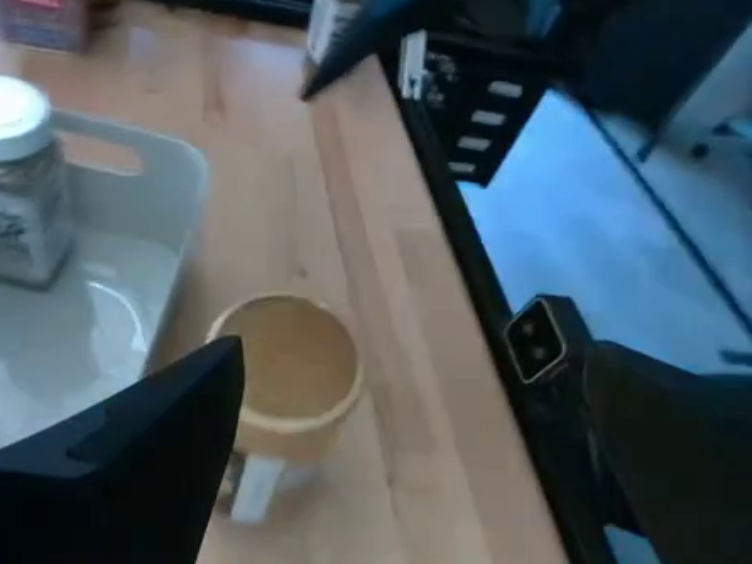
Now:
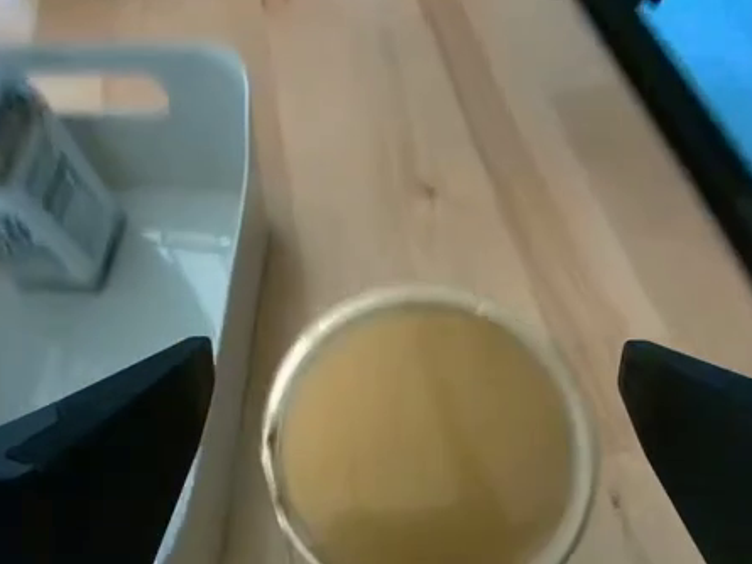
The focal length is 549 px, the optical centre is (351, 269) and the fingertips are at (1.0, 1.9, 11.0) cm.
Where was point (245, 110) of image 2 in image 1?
[199, 192]
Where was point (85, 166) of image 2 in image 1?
[67, 200]
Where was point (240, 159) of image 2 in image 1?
[180, 223]
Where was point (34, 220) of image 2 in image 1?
[31, 224]
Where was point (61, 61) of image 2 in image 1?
[76, 128]
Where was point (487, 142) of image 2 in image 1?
[347, 250]
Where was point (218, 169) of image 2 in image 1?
[160, 227]
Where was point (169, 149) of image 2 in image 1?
[129, 204]
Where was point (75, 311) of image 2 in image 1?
[20, 301]
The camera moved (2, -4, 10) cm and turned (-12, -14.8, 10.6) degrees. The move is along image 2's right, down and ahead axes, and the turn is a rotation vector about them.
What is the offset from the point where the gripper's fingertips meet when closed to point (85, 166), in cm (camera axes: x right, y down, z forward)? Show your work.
In image 1: (67, 200)
Lens distortion: small
Without the rotation = (67, 200) rotated by (12, 14.8, -10.6) degrees = (204, 130)
Parallax in x = 204 - 85 = 119 px
Pixels from centre = 204 - 351 = -147 px
Depth = (focal length * move right - pixels from centre * move ahead) / parallax = (549 * 2 - (-147) * 10) / 119 = (1098 - (-1470)) / 119 = 2568 / 119 = 21.6 cm
Right of the camera = (x - centre x) * depth / focal length = (85 - 351) * 21.6 / 549 = -10.5 cm
Down from the camera = (y - centre y) * depth / focal length = (166 - 269) * 21.6 / 549 = -4.1 cm
Offset = (right, down, depth) - fingertips = (-10.5, -4.1, 21.6) - (1.0, 1.9, 11.0) = (-11.5, -6.0, 10.6) cm
Is that point where the fingertips would close? no
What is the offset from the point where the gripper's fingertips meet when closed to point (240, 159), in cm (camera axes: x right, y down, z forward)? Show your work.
In image 1: (180, 223)
Lens distortion: small
Without the rotation = (180, 223) rotated by (12, 14.8, -10.6) degrees = (308, 128)
Parallax in x = 308 - 240 = 68 px
Pixels from centre = 308 - 351 = -43 px
Depth = (focal length * move right - pixels from centre * move ahead) / parallax = (549 * 2 - (-43) * 10) / 68 = (1098 - (-430)) / 68 = 1528 / 68 = 22.5 cm
Right of the camera = (x - centre x) * depth / focal length = (240 - 351) * 22.5 / 549 = -4.5 cm
Down from the camera = (y - centre y) * depth / focal length = (159 - 269) * 22.5 / 549 = -4.5 cm
Offset = (right, down, depth) - fingertips = (-4.5, -4.5, 22.5) - (1.0, 1.9, 11.0) = (-5.5, -6.4, 11.5) cm
Is that point where the fingertips would close? no
